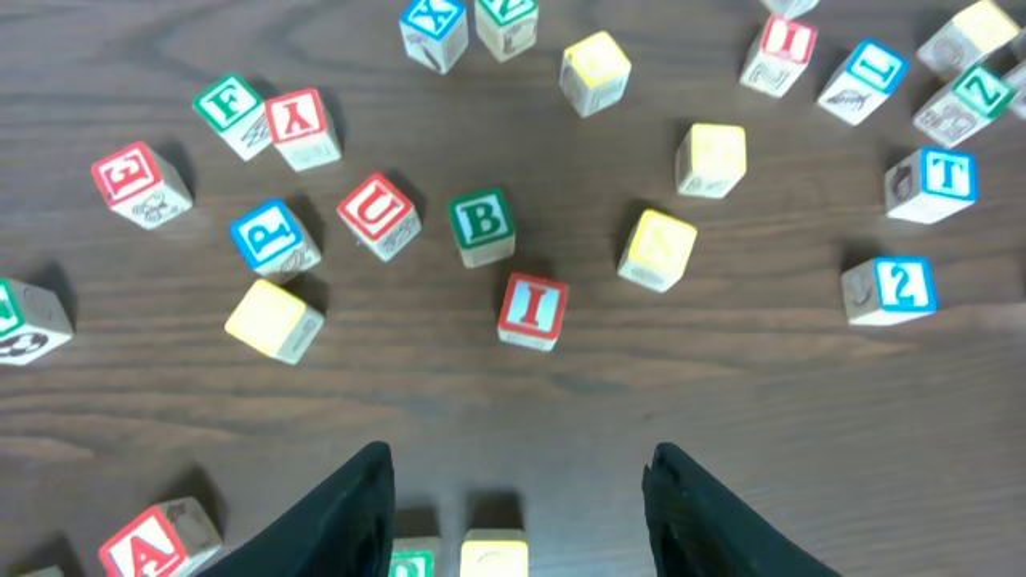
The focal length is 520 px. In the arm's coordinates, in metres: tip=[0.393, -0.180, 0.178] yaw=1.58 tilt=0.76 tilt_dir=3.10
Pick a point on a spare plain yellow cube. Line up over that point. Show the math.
Spare plain yellow cube: at (658, 247)
Going straight down, the gripper lands at: (497, 459)
Gap right in the picture ≈ 0.080 m
Gap up in the picture ≈ 0.105 m
Picture right, in the arm's axes = (cos(yaw), sin(yaw)) = (cos(1.58), sin(1.58)) = (-0.009, 1.000)
Picture up, in the arm's axes = (-sin(yaw), cos(yaw)) = (-1.000, -0.009)
Move = gap right × picture right + gap up × picture up = 0.080 × (-0.009, 1.000) + 0.105 × (-1.000, -0.009) = (-0.106, 0.079) m
Target = tip + move = (0.393, -0.180) + (-0.106, 0.079) = (0.287, -0.101) m
Distance to move = √((-0.106)² + 0.079²) = 0.132 m
Lined up to begin with (within 0.02 m)? 0.132 ≥ 0.02, so no
